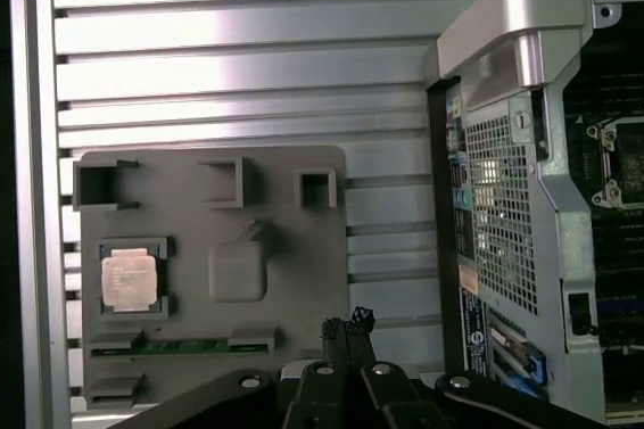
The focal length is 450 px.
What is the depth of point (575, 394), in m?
0.212
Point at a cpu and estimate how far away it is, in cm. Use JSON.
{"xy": [129, 281], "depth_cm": 35.5}
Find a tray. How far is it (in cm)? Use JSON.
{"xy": [286, 260], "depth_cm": 37.3}
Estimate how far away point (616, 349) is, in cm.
29.8
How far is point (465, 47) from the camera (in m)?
0.274
